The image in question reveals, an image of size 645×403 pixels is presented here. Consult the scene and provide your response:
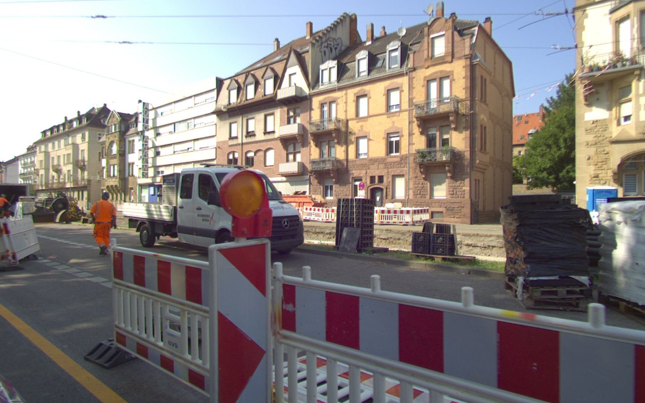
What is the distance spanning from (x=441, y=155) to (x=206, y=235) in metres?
22.4

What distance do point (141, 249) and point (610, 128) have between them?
2465 centimetres

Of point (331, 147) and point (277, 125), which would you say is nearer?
point (331, 147)

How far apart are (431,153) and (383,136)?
15.9 ft

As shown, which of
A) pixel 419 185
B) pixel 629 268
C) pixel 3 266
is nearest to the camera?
pixel 629 268

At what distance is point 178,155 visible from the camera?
163ft

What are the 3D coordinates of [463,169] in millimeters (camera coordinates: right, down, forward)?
(9799, -2138, 27082)

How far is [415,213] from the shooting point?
25206 millimetres

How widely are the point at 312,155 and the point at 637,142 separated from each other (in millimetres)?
22777

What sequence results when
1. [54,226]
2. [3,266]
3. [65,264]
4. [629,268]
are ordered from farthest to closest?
1. [54,226]
2. [65,264]
3. [3,266]
4. [629,268]

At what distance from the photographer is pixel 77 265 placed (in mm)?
8494

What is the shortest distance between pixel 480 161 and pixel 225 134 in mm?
28120

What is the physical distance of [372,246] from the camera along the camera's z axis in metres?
9.73

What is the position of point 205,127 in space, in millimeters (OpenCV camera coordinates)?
(-14598, -8934, 46425)

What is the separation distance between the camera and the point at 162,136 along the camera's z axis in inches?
2104

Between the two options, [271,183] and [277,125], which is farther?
[277,125]

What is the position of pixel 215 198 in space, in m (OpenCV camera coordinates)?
(-2.50, -0.07, 8.73)

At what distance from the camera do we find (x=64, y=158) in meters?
76.7

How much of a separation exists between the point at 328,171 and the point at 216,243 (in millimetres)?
24684

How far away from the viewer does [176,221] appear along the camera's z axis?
9967 mm

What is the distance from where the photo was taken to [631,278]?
4699mm

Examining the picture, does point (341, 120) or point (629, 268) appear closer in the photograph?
point (629, 268)

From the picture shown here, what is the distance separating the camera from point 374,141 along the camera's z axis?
31.6 meters
